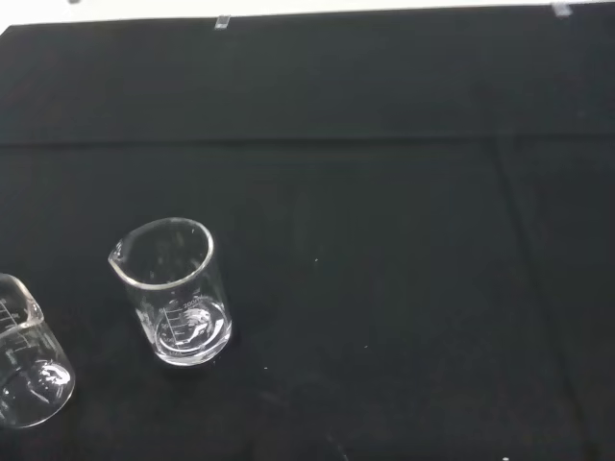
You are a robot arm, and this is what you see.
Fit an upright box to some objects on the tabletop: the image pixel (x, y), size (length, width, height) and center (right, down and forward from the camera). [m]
- clear glass beaker: [167, 268]; [0.068, 0.066, 0.096]; [-0.097, 0.049, 0.439] m

